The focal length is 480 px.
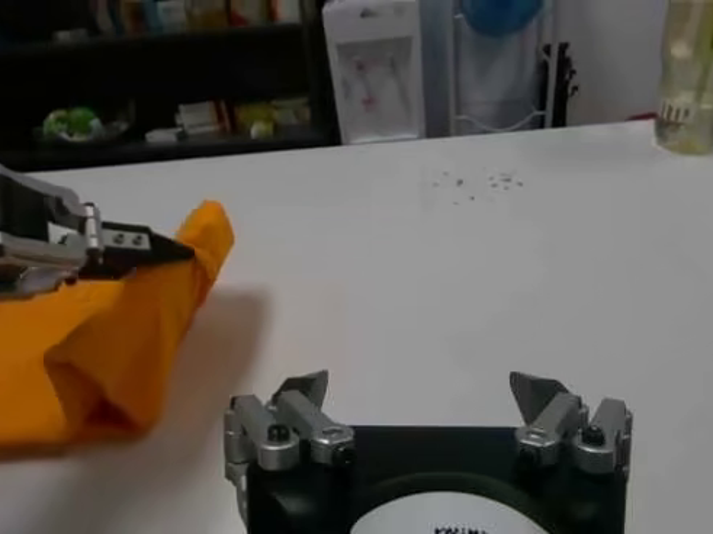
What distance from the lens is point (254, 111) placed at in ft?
6.335

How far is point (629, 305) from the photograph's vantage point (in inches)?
13.51

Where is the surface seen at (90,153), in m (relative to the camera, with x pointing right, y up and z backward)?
(-1.013, 0.437, -1.908)

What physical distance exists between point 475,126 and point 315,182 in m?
1.409

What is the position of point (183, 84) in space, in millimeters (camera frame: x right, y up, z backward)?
(-696, 738, -1989)

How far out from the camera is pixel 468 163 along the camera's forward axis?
0.593m

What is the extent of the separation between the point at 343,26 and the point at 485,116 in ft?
2.451

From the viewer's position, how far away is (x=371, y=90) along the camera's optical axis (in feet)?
5.229

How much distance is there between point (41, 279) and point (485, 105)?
1.917 metres

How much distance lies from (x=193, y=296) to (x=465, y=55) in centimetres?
179.5

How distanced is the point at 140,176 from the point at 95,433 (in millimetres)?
468

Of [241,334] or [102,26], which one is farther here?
[102,26]

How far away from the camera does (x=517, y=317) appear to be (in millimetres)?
351

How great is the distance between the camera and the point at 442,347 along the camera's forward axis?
33.8cm

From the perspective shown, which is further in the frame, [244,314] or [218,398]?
[244,314]

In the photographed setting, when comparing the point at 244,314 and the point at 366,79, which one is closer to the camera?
the point at 244,314

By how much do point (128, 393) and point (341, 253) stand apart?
8.90 inches

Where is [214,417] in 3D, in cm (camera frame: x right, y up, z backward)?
(-9.2, -9.8, -31.8)

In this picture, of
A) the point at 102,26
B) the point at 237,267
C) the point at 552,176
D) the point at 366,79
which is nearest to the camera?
the point at 237,267

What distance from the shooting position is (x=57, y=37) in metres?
1.843

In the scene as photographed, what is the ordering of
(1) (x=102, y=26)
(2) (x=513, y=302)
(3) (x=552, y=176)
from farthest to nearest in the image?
1. (1) (x=102, y=26)
2. (3) (x=552, y=176)
3. (2) (x=513, y=302)

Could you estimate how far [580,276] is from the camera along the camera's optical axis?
37.9cm

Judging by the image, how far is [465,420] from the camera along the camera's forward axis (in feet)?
0.934
